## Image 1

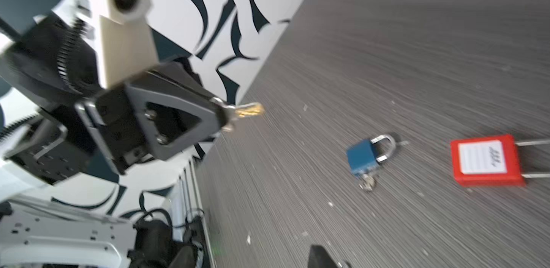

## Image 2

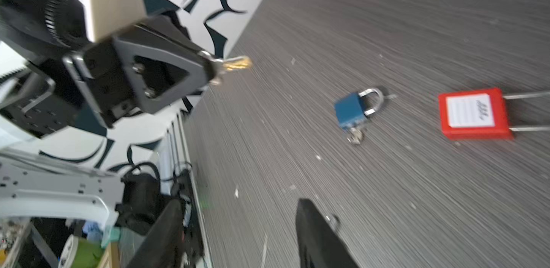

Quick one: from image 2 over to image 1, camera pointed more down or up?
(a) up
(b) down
(a)
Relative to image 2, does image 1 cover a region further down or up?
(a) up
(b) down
(a)
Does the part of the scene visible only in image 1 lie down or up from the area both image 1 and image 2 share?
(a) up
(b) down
(a)
